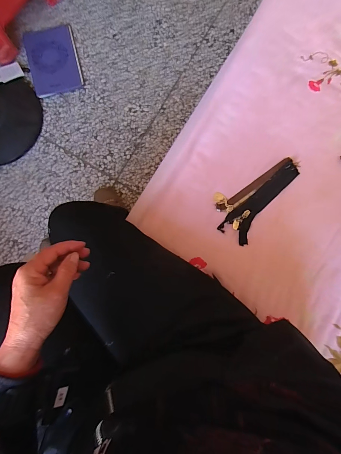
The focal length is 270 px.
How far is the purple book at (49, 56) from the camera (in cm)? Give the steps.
Edge pixels: (46, 28), (62, 93)
Physical size ≈ 25.7 cm
Size in the image = √((62 - 46)² + (93 - 28)²) = 67 px
Distance = focal length · physical size / size in the image = 270 · 25.7 / 67 = 103.6 cm
